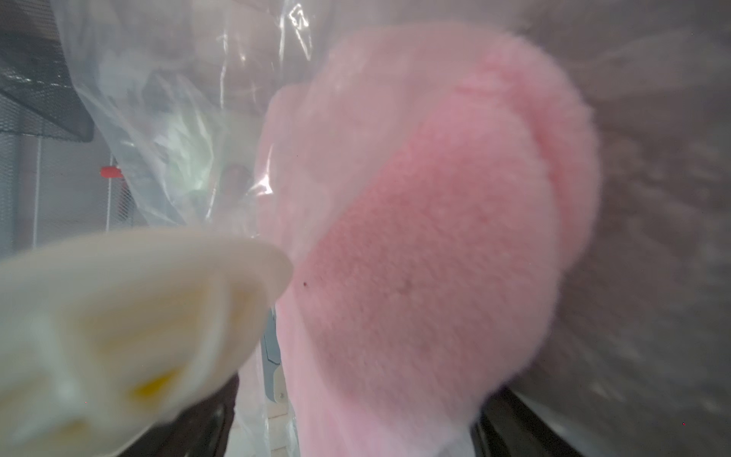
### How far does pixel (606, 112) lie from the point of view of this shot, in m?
0.060 m.

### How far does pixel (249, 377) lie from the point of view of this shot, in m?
0.269 m.

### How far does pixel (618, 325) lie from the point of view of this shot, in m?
0.060 m.

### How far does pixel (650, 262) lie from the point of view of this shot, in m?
0.056 m.

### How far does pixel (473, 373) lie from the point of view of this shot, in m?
0.079 m.

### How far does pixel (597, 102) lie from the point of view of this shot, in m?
0.061 m.

